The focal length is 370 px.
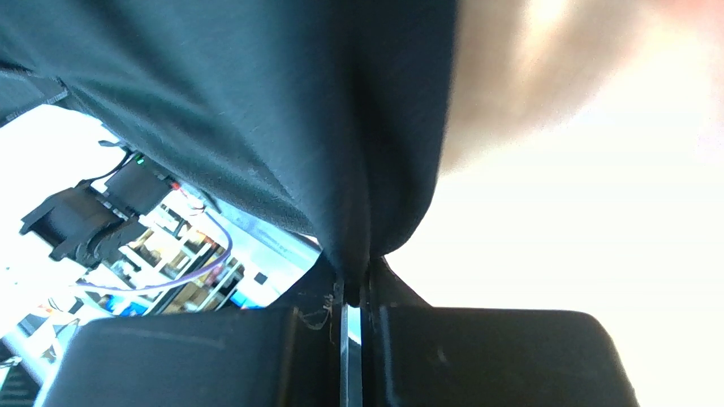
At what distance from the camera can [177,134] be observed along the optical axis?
0.175 metres

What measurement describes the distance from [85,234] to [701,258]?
1.596 feet

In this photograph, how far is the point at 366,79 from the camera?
9.5cm

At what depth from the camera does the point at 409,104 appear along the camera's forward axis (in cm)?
9.7

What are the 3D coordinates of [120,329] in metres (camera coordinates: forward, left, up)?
(0.033, 0.022, -0.012)

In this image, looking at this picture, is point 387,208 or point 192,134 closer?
point 387,208

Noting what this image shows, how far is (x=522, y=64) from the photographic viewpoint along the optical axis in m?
0.077

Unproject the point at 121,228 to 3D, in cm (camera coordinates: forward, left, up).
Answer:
(42.1, 27.5, -3.0)

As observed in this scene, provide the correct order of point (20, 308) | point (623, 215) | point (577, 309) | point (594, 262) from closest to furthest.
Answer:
1. point (623, 215)
2. point (594, 262)
3. point (577, 309)
4. point (20, 308)

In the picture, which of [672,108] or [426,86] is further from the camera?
[426,86]

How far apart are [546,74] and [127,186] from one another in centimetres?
48.2

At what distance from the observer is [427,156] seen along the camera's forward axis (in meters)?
0.110

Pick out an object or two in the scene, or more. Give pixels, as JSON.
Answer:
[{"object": "black t-shirt", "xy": [281, 111]}]

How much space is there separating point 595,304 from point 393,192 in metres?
0.087

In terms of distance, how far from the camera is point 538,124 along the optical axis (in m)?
0.086

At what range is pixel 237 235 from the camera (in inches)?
19.98

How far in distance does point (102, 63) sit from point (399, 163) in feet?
0.504

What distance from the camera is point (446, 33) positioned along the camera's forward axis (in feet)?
0.267
